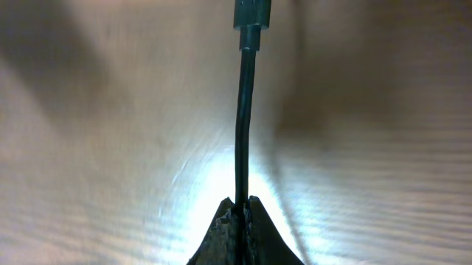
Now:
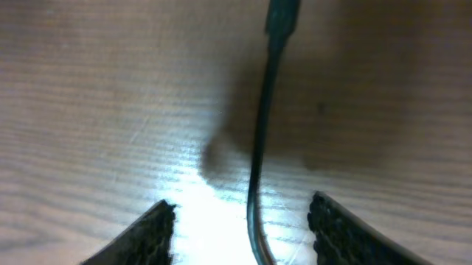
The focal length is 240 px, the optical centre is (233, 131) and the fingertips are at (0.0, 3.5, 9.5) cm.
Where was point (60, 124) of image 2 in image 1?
[120, 170]
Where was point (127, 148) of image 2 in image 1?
[170, 187]
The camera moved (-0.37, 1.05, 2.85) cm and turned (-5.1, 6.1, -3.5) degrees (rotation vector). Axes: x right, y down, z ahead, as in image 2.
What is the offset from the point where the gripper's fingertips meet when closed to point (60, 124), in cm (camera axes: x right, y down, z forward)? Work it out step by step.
Match in image 1: (120, 170)
Lens distortion: small
Without the rotation = (120, 170) rotated by (5.1, -6.1, 3.5) degrees = (87, 142)
Shift in x = 87 - 60 = 27 px
Pixels from centre = 87 - 233 = -146 px
Depth = (focal length * move right - pixels from centre * move ahead) / shift = (240 * (-0.37) - (-146) * 2.85) / 27 = (-88.8 - (-416.1)) / 27 = 327.3 / 27 = 12.1 cm
Right of the camera = (x - centre x) * depth / focal length = (60 - 233) * 12.1 / 240 = -8.7 cm
Down from the camera = (y - centre y) * depth / focal length = (124 - 131) * 12.1 / 240 = -0.4 cm
Offset = (right, down, depth) - fingertips = (-8.7, -0.4, 12.1) - (0.0, 3.5, 9.5) = (-8.7, -3.9, 2.6) cm
Would closing now pinch that exact spot? no
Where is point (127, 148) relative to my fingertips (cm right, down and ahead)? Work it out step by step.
Match in image 1: (170, 187)
Lens distortion: small
Without the rotation = (170, 187) rotated by (5.1, -6.1, 3.5) degrees = (140, 162)
Shift in y = 162 - 148 = 14 px
Pixels from centre = 162 - 131 = 31 px
Depth = (focal length * move down - pixels from centre * move ahead) / shift = (240 * 1.05 - 31 * 2.85) / 14 = (252 - 88.35) / 14 = 163.65 / 14 = 11.7 cm
Right of the camera = (x - centre x) * depth / focal length = (127 - 233) * 11.7 / 240 = -5.2 cm
Down from the camera = (y - centre y) * depth / focal length = (148 - 131) * 11.7 / 240 = 0.8 cm
Offset = (right, down, depth) - fingertips = (-5.2, 0.8, 11.7) - (0.0, 3.5, 9.5) = (-5.2, -2.7, 2.2) cm
Would closing now pinch that exact spot? no
